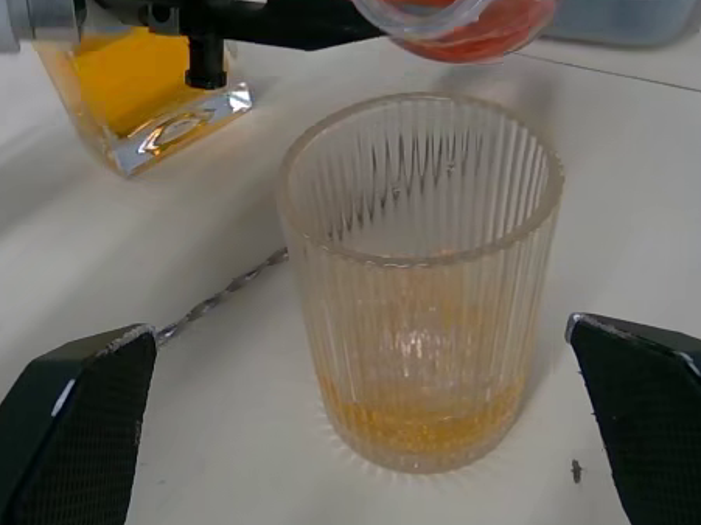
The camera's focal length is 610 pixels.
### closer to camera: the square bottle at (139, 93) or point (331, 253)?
Pretty sure it's point (331, 253).

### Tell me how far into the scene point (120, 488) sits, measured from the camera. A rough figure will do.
Roughly 8 centimetres from the viewpoint.

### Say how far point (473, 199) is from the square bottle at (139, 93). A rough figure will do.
Somewhere around 20 centimetres.

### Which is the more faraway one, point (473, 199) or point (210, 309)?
It would be point (210, 309).

